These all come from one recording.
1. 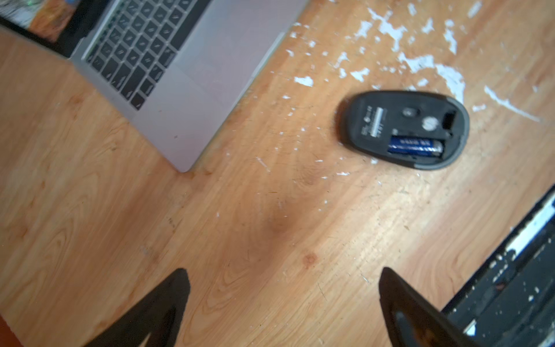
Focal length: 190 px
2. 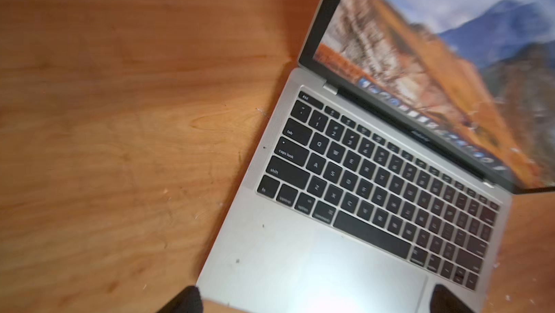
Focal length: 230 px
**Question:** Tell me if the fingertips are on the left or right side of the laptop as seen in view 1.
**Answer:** Right

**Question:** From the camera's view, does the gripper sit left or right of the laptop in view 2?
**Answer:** Left

